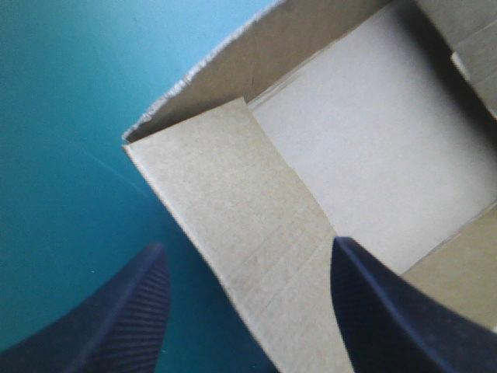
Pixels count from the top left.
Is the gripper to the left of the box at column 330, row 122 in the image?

Yes.

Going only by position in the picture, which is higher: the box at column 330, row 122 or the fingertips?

The box at column 330, row 122.

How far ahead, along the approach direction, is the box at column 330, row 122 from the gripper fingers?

184mm.

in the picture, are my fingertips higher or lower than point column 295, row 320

Higher.

